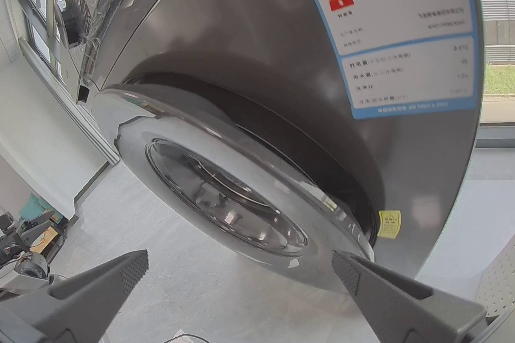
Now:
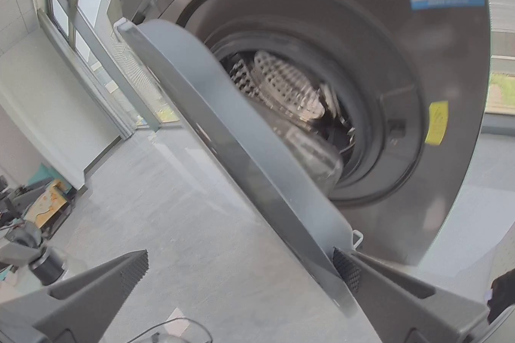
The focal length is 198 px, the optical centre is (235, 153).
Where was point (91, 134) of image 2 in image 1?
[78, 161]
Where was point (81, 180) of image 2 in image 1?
[72, 209]
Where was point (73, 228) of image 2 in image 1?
[68, 259]
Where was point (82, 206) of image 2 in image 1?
[74, 237]
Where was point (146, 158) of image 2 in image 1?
[134, 186]
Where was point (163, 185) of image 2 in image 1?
[151, 215]
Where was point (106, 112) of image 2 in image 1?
[92, 138]
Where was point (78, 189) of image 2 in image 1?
[69, 219]
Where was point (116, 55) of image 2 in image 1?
hidden
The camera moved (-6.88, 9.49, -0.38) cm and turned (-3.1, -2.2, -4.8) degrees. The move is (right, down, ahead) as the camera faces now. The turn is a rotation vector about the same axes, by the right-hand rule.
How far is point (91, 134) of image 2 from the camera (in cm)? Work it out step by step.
Same point in image 1: (78, 161)
Lens distortion: too large to triangulate
Depth by eye ≈ 300.9 cm
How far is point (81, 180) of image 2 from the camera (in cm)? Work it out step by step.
Same point in image 1: (72, 209)
Lens distortion: too large to triangulate
Depth by eye ≈ 255.1 cm
